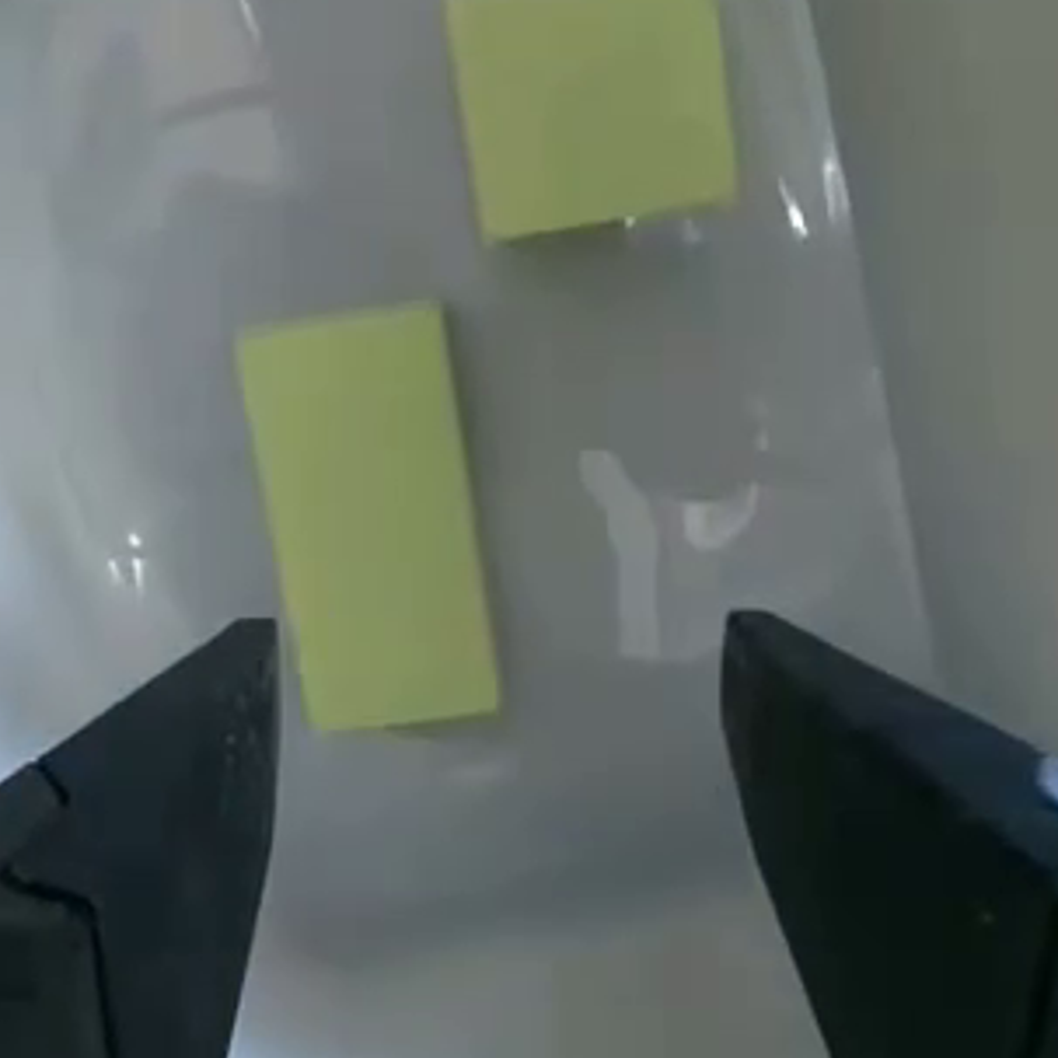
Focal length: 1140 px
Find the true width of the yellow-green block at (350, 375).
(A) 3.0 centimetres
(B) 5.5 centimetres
A
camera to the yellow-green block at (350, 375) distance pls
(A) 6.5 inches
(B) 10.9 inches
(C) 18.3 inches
A
